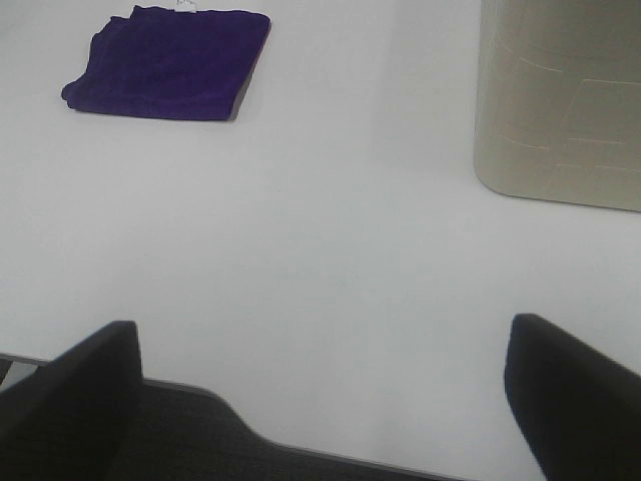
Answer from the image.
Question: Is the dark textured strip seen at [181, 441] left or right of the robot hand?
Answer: left

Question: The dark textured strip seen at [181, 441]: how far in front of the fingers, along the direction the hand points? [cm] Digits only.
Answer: 15.4

